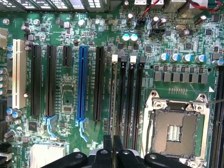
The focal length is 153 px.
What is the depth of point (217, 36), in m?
0.176
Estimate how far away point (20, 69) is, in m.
0.190
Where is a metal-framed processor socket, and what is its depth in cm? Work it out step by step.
Position in the image: (175, 133)
Edges: (143, 125), (208, 129)
Size in the image = √((208 − 143)² + (129 − 125)²) = 65 px
Actual size ≈ 7.9 cm
Distance from the camera = focal length × actual size / size in the image = 153 × 7.9 / 65 = 18.6 cm
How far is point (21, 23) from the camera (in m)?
0.198
